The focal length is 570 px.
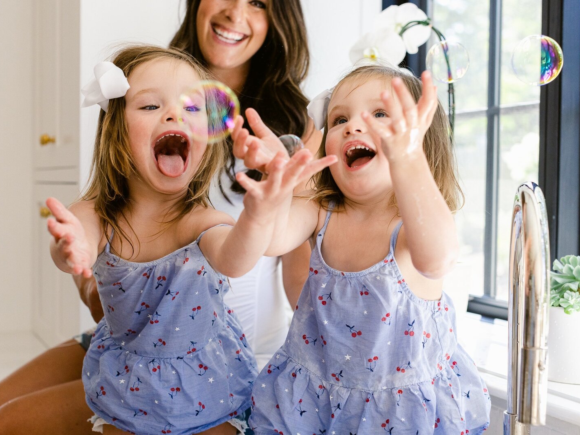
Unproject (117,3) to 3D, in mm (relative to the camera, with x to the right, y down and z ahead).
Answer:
(-427, -529, 1419)

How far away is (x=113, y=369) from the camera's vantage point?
2.76 feet

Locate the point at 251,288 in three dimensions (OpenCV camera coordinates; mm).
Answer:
(-82, 150, 1221)

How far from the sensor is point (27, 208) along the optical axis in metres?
2.18

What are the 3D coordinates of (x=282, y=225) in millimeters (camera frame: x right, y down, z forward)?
(-9, 10, 714)

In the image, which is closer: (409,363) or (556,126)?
(409,363)

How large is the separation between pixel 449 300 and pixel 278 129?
1.91 feet

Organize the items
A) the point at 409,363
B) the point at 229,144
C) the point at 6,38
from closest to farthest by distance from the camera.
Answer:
1. the point at 409,363
2. the point at 229,144
3. the point at 6,38

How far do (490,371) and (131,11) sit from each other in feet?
3.81

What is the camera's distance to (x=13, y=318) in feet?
7.25

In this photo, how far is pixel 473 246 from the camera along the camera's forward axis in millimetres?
1569

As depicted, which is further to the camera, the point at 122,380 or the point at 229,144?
the point at 229,144

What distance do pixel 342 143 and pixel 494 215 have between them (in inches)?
35.7

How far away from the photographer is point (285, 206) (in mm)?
673

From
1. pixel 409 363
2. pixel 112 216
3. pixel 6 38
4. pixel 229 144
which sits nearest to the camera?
pixel 409 363

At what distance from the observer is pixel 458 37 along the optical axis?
1.55 meters

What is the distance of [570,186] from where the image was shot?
117cm

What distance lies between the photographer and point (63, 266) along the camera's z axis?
721 millimetres

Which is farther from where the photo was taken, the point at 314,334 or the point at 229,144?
the point at 229,144

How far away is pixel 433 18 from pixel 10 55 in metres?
1.48

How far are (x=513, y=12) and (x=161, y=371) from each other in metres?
1.19

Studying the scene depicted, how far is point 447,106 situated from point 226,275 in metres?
1.00

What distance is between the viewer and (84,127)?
4.76 feet
